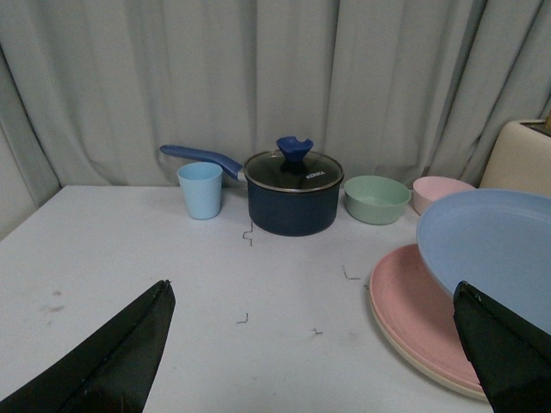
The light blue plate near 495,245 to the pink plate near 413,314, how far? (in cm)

12.4 cm

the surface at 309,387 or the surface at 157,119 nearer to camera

The surface at 309,387

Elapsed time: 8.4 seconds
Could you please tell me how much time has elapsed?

The elapsed time is 8.4 seconds.

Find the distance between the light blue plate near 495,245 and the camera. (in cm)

39.6 cm

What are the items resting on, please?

A white tabletop

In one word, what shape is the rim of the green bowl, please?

Round

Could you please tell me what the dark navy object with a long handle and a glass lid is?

It is a saucepan with a lid.

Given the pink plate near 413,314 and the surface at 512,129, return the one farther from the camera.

The surface at 512,129

